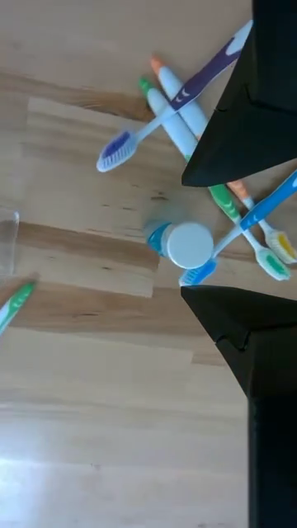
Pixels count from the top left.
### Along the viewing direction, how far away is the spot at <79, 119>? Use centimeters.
20.8 cm

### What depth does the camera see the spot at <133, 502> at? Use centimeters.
28.9 cm

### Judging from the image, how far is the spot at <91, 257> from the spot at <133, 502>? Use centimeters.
27.5 cm

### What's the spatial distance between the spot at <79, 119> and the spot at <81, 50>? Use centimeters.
4.8 cm

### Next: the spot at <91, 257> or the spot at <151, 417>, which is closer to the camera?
the spot at <91, 257>

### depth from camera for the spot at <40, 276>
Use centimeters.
22.9 cm

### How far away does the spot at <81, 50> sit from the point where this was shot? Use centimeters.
19.9 cm

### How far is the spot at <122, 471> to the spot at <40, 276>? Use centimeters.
22.4 cm

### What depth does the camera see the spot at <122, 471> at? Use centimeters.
27.9 cm

